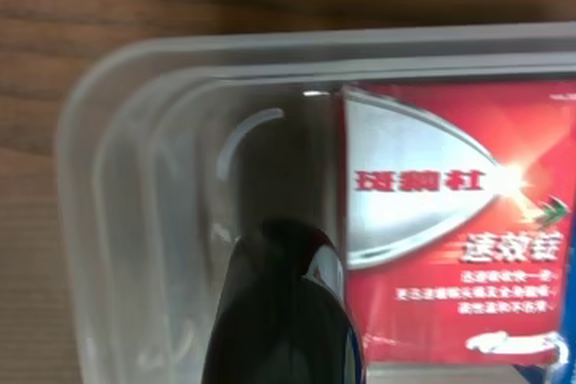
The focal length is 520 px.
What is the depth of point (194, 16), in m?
0.166
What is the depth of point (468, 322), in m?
0.156
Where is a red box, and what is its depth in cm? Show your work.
Pixel: (463, 156)
Edges: (468, 84), (474, 363)
Apparent size = sqrt((474 - 468)^2 + (363 - 84)^2) = 279 px
Real size: about 8.2 cm
Depth = focal length * real size / apparent size = 520 * 8.2 / 279 = 15.3 cm
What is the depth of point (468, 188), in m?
0.144
